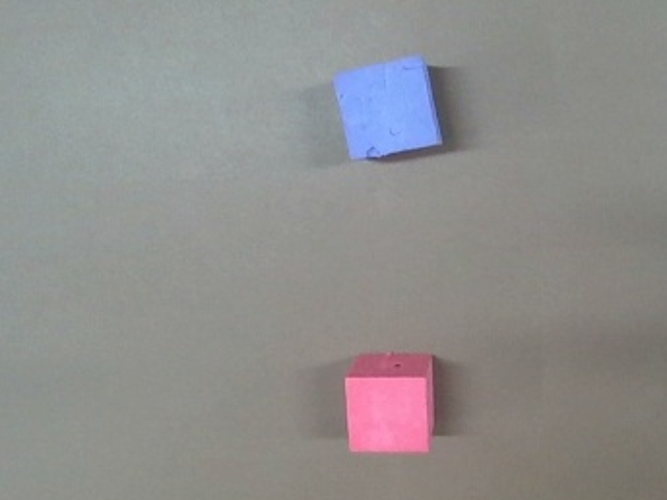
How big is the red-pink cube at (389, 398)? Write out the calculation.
Real span ≈ 7.6 cm
Edges: (389, 353), (389, 450)
Span in the image = 450 − 353 = 97 px
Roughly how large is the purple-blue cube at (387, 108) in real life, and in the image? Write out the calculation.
Real span ≈ 6.2 cm
Edges: (343, 118), (432, 99)
Span in the image = √((432 − 343)² + (118 − 99)²) = 91 px
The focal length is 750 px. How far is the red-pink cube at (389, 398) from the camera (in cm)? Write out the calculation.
Distance from the camera = focal length × real span ÷ span in the image = 750 × 7.6 ÷ 97 = 58.8 cm
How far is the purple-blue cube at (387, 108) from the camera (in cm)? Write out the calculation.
Distance from the camera = focal length × real span ÷ span in the image = 750 × 6.2 ÷ 91 = 51.1 cm
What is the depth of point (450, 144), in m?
0.566
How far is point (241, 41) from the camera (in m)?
0.557
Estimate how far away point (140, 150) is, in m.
0.580
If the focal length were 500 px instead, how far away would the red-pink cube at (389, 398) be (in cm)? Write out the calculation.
Distance from the camera = focal length × real span ÷ span in the image = 500 × 7.6 ÷ 97 = 39.2 cm
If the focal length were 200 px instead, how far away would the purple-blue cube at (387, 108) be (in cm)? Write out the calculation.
Distance from the camera = focal length × real span ÷ span in the image = 200 × 6.2 ÷ 91 = 13.6 cm
